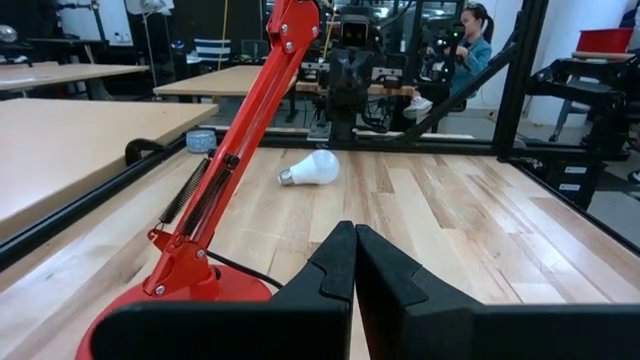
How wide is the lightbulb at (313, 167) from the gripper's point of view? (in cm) Around 4.9 cm across.
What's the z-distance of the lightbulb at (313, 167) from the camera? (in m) Somewhere near 0.536 m.
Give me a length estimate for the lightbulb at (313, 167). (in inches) Around 3.3 in long.
